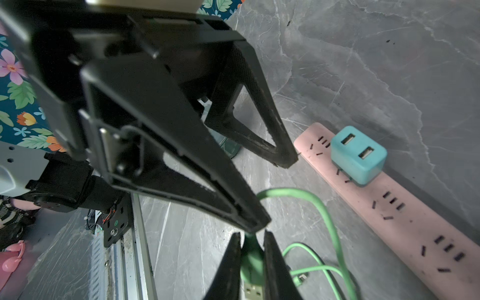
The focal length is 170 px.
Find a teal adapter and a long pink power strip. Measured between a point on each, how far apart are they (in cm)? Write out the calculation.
Teal adapter: at (359, 155), depth: about 14.2 cm
Long pink power strip: at (440, 254), depth: about 12.7 cm
Difference in the image plane: about 8.7 cm
Depth difference = 14.2 - 12.7 = 1.5 cm
Total distance = sqrt(difference in the image plane^2 + depth difference^2) = sqrt(8.7^2 + 1.5^2) = 8.8 cm
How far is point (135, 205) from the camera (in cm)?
37.0
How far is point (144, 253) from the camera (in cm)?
29.9
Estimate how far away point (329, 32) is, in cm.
32.3
